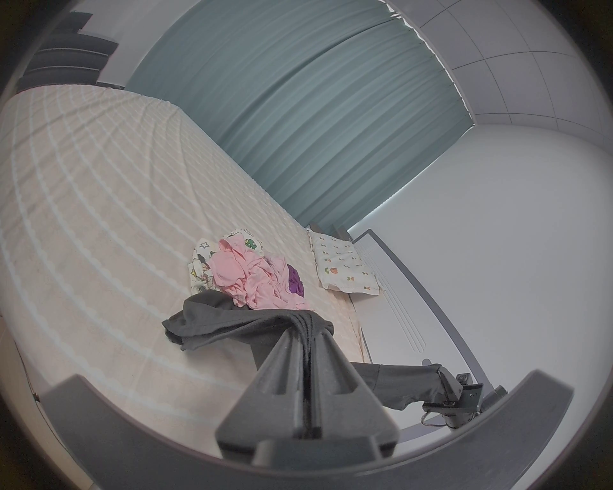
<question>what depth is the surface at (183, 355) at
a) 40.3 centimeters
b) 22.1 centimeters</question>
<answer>b</answer>
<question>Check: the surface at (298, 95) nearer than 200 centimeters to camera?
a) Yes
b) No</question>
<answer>a</answer>
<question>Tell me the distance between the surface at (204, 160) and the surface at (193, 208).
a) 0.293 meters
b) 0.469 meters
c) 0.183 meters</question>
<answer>b</answer>
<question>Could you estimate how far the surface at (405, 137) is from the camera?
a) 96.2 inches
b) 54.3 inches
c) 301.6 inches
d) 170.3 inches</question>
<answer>b</answer>
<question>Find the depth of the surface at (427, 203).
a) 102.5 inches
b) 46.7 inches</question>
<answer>b</answer>
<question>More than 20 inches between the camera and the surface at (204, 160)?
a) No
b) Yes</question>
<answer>b</answer>
